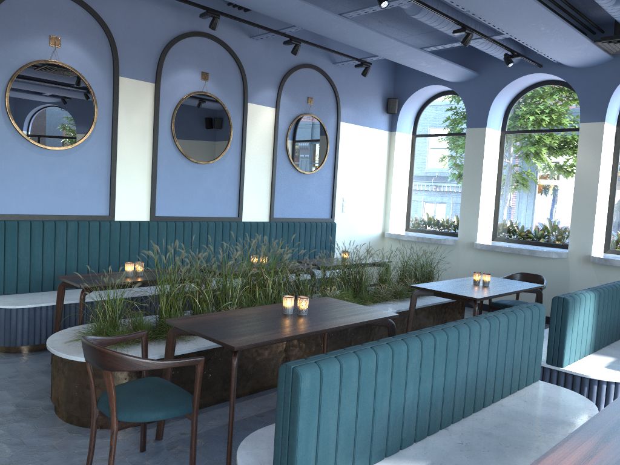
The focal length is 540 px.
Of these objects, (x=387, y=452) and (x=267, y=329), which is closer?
(x=387, y=452)

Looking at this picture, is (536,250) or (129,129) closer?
(129,129)

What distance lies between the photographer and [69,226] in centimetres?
538

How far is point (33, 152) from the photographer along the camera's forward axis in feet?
16.9

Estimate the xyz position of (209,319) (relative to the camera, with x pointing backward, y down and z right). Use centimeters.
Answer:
(-331, 54, -62)

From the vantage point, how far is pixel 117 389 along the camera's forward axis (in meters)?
2.84

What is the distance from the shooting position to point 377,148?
8.85m

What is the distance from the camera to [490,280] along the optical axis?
5773mm

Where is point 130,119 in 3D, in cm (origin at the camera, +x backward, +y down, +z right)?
(-581, -122, -194)

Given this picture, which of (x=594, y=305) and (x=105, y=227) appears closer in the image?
(x=594, y=305)

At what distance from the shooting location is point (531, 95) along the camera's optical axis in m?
7.89

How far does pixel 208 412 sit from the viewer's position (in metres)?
3.75

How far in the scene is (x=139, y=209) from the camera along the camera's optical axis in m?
5.98

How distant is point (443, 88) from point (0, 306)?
6941 millimetres

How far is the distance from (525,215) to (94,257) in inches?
235

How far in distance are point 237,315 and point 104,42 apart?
3.62 metres

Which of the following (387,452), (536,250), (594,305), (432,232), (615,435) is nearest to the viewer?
(615,435)

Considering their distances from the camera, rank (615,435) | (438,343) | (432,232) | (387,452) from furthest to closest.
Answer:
(432,232)
(438,343)
(387,452)
(615,435)

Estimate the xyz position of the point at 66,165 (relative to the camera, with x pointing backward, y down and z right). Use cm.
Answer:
(-538, -67, -244)

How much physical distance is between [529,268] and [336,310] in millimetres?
4632

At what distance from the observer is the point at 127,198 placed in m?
5.87

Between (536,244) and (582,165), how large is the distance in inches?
55.0

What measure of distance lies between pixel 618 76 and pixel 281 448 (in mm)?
6673
